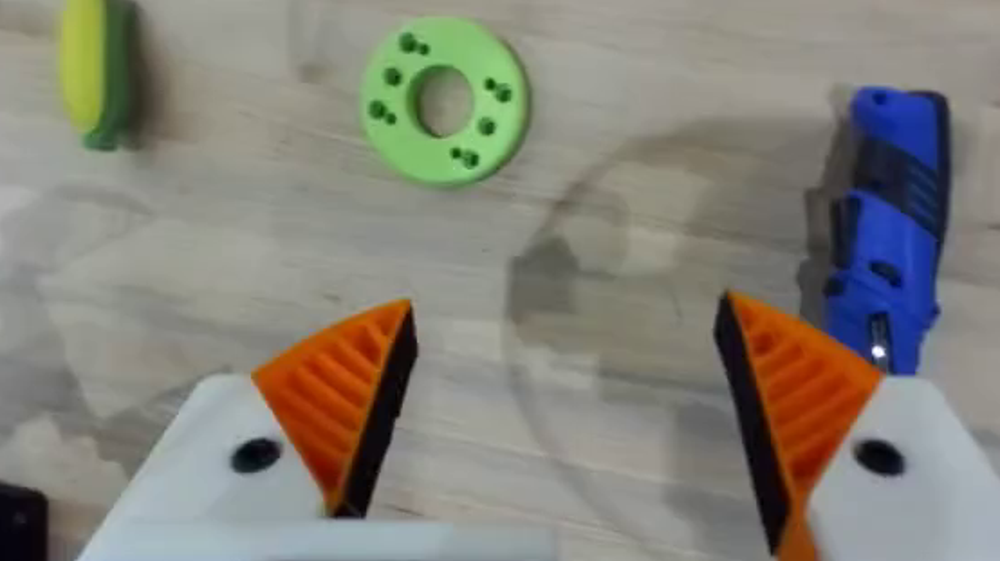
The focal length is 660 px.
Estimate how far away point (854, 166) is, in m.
0.33
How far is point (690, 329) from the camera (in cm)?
37.1
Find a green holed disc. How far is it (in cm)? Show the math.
Pixel: (437, 42)
Edges: (444, 18), (444, 186)
Apparent span = 186 − 18 = 168 px
Actual span ≈ 8.7 cm
Distance = focal length × actual span ÷ apparent span = 660 × 8.7 ÷ 168 = 34.2 cm
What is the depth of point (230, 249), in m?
0.40
